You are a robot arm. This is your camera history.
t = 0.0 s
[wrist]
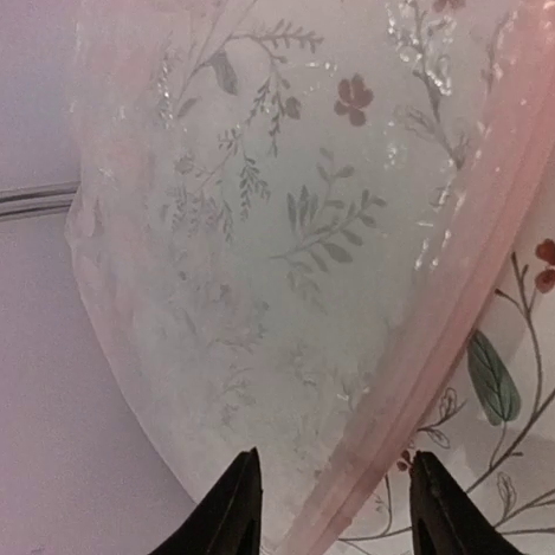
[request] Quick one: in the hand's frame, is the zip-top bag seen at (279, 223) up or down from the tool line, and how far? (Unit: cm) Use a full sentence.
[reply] The up/down offset of the zip-top bag seen at (279, 223) from the tool axis, in the end effector's frame, is 3.3 cm up.
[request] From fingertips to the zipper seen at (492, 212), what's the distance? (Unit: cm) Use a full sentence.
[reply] The gap between the jaw tips and the zipper seen at (492, 212) is about 7.5 cm.
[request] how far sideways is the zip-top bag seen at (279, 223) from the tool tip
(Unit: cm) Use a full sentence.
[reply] The sideways correction needed to align the end effector with the zip-top bag seen at (279, 223) is 2.3 cm left.
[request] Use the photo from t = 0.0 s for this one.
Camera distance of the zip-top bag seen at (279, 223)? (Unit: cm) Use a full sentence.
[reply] From where the picture was taken, the zip-top bag seen at (279, 223) is about 16.1 cm away.
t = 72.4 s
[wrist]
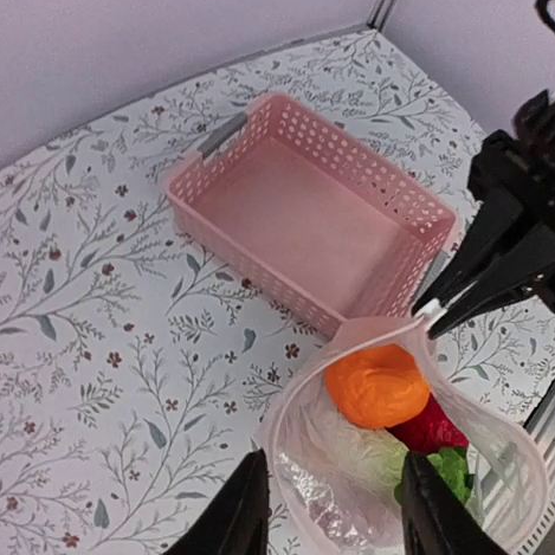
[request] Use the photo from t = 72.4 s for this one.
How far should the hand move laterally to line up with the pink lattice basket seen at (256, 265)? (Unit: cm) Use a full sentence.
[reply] Relative to the jaws, the side-to-side position of the pink lattice basket seen at (256, 265) is 7.9 cm left.
